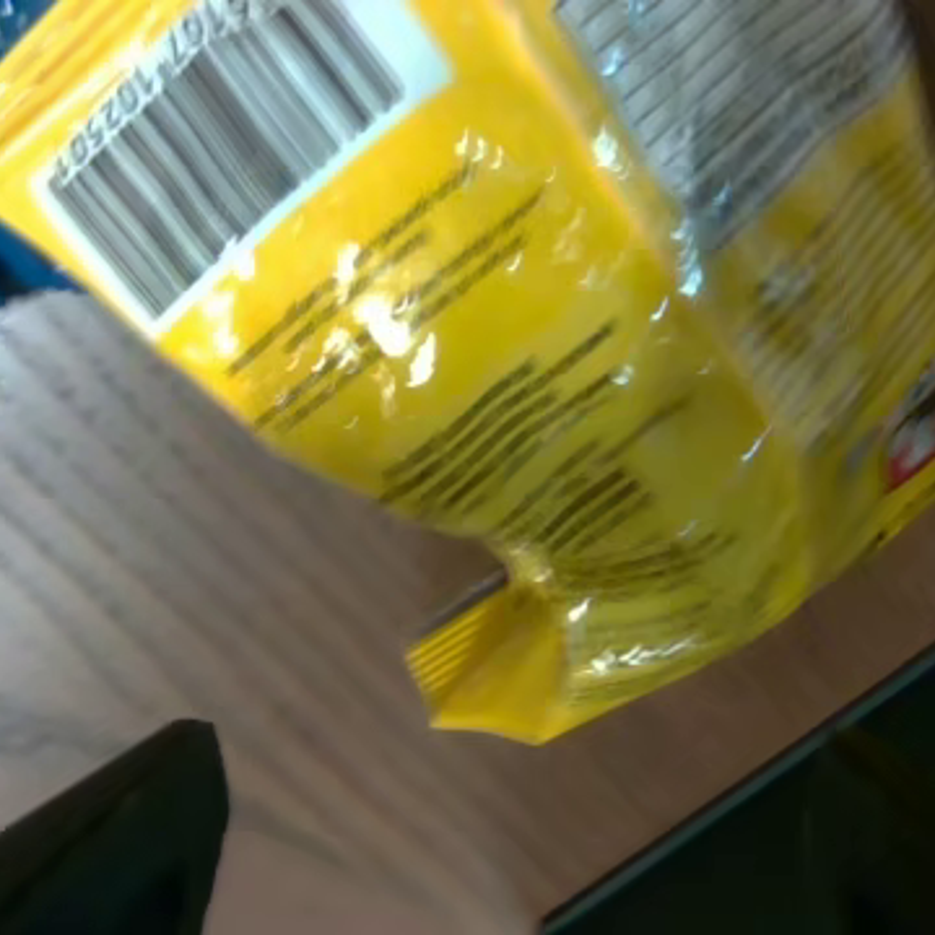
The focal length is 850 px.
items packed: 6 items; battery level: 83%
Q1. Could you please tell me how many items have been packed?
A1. 6 items

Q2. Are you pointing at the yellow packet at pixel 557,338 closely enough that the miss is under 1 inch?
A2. No

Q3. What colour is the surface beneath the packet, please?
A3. Greyish brown

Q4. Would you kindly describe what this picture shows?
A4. A shiny yellow plastic packet with printed text and a barcode is seen close up above a brownish wood-grain surface, with dark gripper parts at the lower edges.

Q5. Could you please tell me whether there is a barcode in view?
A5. Yes, a barcode is visible.

